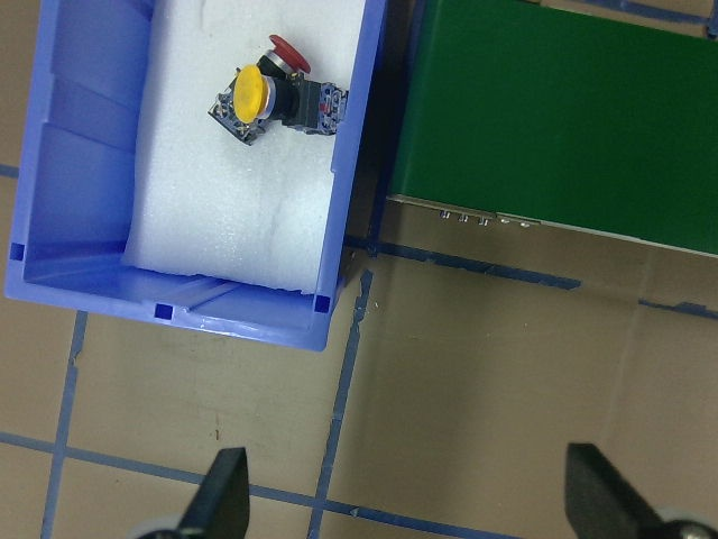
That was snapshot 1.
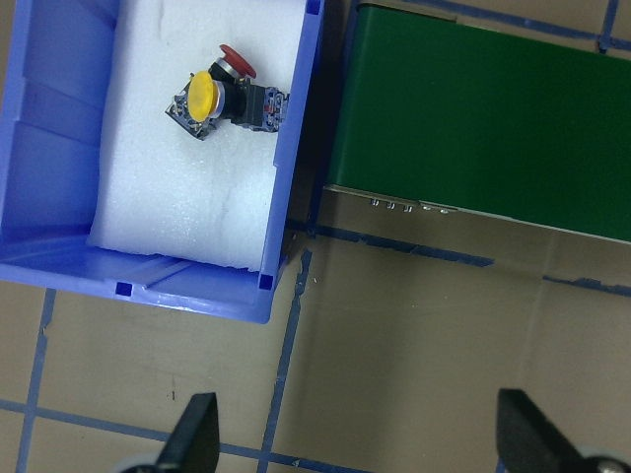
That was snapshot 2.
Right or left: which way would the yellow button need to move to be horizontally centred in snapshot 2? Right.
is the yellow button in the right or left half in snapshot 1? Left.
